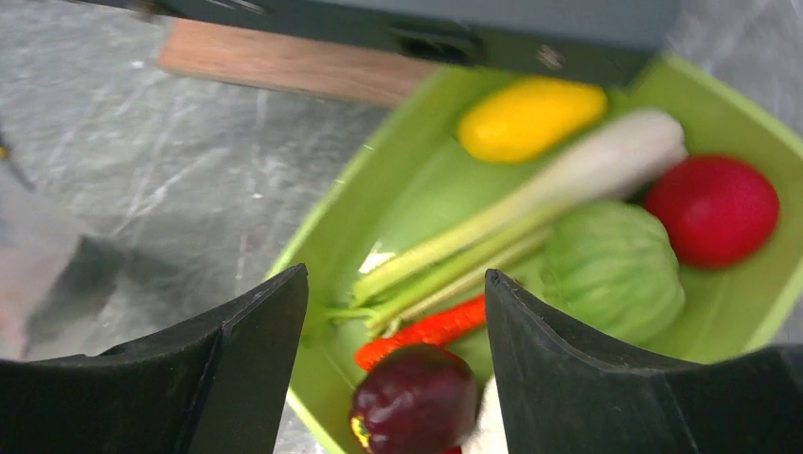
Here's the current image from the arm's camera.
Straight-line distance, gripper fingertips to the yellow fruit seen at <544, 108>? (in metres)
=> About 0.235 m
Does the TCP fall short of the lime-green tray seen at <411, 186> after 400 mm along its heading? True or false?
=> False
